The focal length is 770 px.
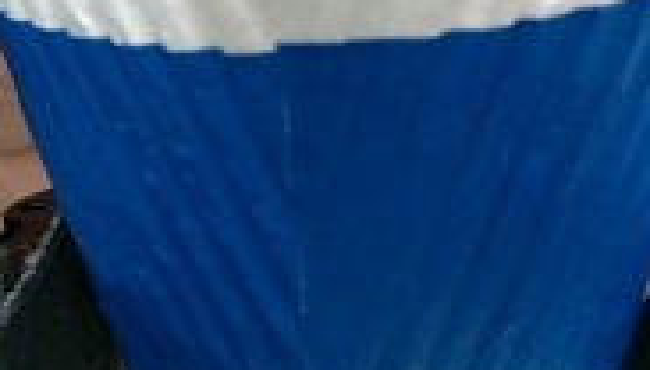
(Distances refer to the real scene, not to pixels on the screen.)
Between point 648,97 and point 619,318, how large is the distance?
1.08 inches

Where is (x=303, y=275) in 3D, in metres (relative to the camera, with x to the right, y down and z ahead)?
(-0.002, 0.009, 0.076)

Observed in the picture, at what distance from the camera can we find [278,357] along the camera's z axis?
0.269 ft

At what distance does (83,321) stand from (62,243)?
0.01 metres

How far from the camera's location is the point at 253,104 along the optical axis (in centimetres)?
6.7

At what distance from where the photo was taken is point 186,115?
0.07 meters

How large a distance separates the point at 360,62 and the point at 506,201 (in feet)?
0.05

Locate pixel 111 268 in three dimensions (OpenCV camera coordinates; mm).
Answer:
(-21, 8, 76)

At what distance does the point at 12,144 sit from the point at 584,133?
0.16 meters

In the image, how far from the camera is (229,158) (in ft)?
0.23

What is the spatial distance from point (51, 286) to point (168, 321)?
0.045 feet

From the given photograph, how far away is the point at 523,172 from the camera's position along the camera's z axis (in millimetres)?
62

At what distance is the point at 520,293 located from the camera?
0.226 ft

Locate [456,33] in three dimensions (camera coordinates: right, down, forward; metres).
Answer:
(0.010, -0.012, 0.063)

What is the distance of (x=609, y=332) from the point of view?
81 mm

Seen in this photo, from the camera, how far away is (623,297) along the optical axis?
7.9 cm

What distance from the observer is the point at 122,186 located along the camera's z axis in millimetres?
78

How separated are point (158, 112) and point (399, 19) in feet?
0.08
